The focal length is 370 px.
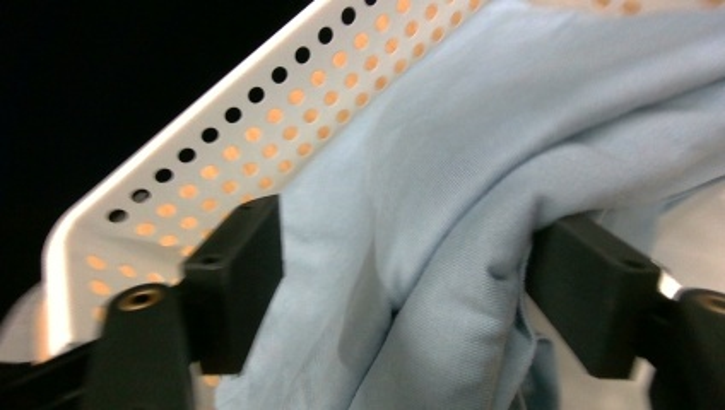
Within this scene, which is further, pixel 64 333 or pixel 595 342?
pixel 64 333

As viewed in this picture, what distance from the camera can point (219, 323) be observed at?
75 mm

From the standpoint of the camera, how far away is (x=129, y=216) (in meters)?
0.18

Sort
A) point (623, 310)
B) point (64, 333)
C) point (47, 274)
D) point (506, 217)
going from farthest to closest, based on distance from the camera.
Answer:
1. point (47, 274)
2. point (64, 333)
3. point (506, 217)
4. point (623, 310)

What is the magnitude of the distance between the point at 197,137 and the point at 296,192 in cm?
5.6

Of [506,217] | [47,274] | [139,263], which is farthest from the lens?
[139,263]

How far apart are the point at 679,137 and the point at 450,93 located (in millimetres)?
108

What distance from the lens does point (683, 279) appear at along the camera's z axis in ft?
0.47

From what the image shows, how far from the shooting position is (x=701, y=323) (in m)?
0.06

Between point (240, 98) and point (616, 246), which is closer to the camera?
point (616, 246)

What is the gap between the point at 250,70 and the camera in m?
0.18

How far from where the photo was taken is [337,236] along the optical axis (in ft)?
0.62

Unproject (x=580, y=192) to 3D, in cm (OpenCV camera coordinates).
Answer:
(5.6, -0.3, 9.5)

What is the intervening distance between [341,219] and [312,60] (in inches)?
3.26

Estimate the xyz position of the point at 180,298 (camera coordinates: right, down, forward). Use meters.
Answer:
(-0.035, 0.018, 0.072)

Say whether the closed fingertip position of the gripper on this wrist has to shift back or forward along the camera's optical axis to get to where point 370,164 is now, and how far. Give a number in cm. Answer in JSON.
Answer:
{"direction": "forward", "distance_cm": 8.3}

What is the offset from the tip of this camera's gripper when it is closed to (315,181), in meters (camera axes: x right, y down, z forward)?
(-0.034, -0.019, 0.090)

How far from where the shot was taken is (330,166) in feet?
0.67

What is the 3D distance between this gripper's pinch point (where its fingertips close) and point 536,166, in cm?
4.3

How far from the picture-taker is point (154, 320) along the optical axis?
2.52 inches

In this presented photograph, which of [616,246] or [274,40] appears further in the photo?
[274,40]

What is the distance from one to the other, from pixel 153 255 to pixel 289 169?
0.288ft

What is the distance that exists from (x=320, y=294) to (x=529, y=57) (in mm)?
158

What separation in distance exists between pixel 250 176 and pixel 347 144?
2.28 inches

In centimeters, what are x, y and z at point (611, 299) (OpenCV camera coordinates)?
(5.1, 1.9, 7.5)

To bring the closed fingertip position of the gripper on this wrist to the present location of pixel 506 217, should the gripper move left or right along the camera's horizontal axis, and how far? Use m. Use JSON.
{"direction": "right", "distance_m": 0.028}

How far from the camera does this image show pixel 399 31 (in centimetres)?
20.8
